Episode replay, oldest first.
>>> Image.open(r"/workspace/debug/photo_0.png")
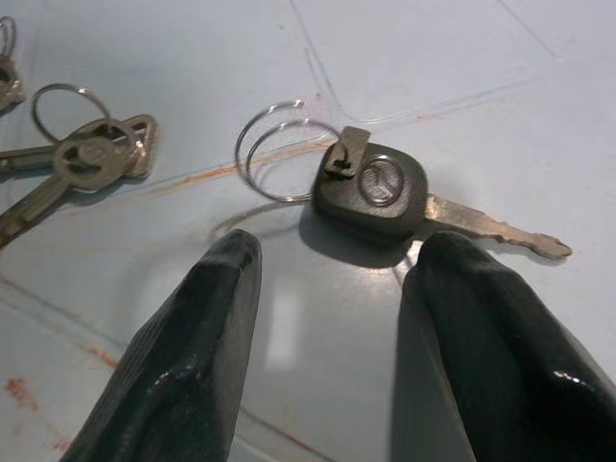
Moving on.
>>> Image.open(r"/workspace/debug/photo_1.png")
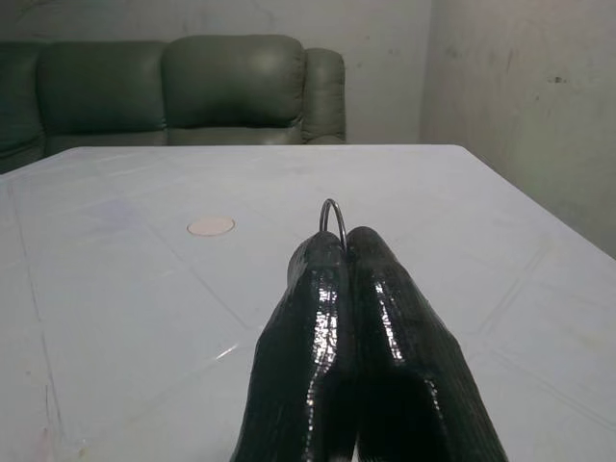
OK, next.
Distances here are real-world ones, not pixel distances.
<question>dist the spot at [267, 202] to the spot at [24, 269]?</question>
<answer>approximately 247 mm</answer>
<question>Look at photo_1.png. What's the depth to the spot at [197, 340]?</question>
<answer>approximately 247 mm</answer>
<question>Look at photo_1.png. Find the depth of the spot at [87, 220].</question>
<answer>approximately 421 mm</answer>
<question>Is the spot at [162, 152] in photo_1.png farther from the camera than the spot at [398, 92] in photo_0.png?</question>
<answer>yes</answer>
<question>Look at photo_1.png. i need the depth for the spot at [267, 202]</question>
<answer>approximately 475 mm</answer>
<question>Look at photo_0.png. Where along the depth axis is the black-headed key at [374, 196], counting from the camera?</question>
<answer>approximately 102 mm</answer>
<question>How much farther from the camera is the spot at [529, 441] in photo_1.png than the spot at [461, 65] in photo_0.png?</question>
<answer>33 mm</answer>
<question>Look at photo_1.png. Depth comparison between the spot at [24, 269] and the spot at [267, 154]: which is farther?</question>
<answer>the spot at [267, 154]</answer>
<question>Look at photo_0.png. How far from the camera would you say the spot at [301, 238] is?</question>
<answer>approximately 114 mm</answer>
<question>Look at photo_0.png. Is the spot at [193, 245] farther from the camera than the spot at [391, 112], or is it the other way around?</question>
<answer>the spot at [391, 112]</answer>
